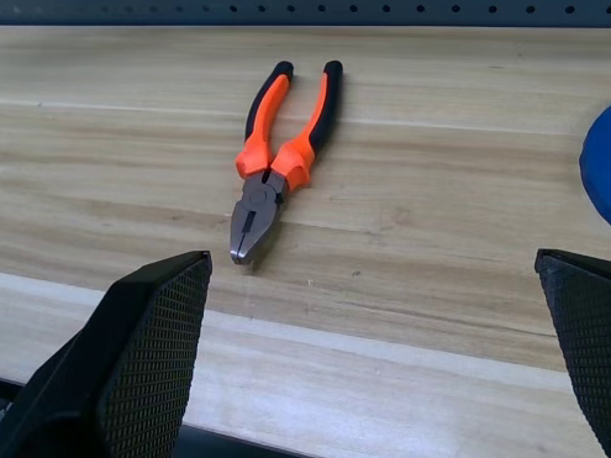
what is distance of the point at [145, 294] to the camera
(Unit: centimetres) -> about 7.5 cm
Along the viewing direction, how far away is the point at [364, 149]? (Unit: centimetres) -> about 28.0 cm
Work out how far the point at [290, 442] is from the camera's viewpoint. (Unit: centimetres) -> about 20.0 cm
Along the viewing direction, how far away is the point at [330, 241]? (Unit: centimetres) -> about 25.0 cm
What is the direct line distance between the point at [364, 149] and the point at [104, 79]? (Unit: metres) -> about 0.213 m
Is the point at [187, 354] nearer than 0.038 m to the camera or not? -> no
